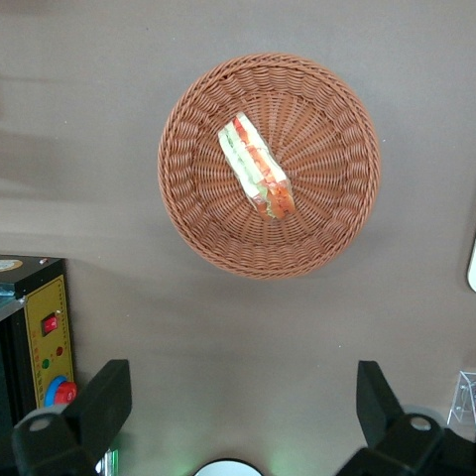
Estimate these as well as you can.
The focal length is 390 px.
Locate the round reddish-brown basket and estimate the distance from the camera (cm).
(193, 228), 54.2cm
